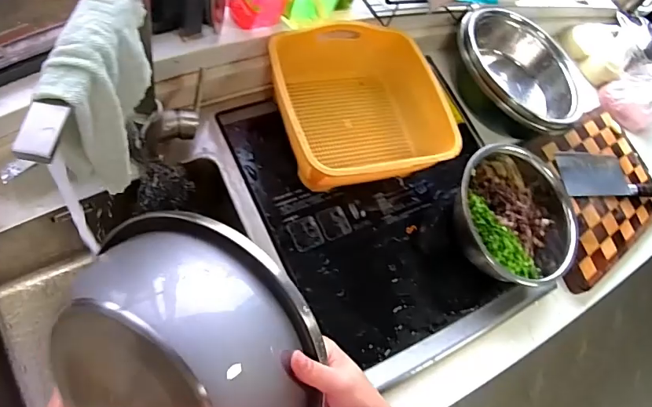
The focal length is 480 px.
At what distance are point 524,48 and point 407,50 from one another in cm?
29.0

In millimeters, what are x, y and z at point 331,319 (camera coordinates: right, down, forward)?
(7, 157, 641)

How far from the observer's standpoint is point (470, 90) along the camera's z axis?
34.47 inches

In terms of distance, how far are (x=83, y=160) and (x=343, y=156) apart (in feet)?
1.369

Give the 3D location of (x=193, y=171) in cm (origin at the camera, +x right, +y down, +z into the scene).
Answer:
(-19.3, -4.9, 68.8)

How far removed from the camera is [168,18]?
0.612 meters

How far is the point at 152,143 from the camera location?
24.06 inches

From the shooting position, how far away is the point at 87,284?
362mm

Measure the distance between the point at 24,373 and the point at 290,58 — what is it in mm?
660

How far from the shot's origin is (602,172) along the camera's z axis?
86.0 centimetres

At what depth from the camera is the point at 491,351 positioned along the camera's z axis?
27.71 inches

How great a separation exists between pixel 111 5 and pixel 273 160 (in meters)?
0.414

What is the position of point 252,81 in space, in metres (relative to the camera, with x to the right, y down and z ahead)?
(-0.111, -0.193, 0.732)

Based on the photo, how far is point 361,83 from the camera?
795mm

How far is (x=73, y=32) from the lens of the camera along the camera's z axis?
1.000 ft

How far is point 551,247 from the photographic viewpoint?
76.8cm
